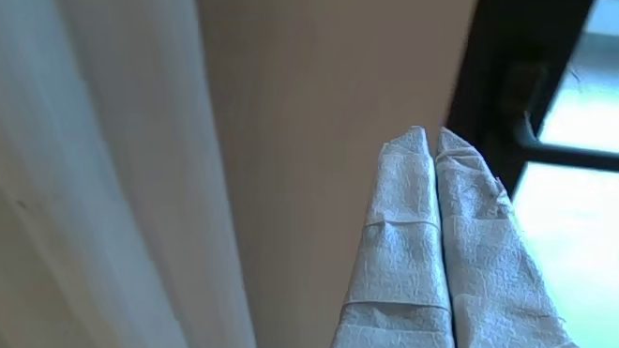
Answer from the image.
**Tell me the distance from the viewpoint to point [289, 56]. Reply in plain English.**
Point [289, 56] has a depth from the camera of 0.406 meters.

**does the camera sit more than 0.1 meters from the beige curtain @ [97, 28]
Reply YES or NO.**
YES

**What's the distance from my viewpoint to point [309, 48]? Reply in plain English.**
The photo places point [309, 48] at a depth of 0.400 meters.

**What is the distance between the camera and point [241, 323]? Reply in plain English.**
Seen from the camera, point [241, 323] lies at a depth of 0.514 meters.

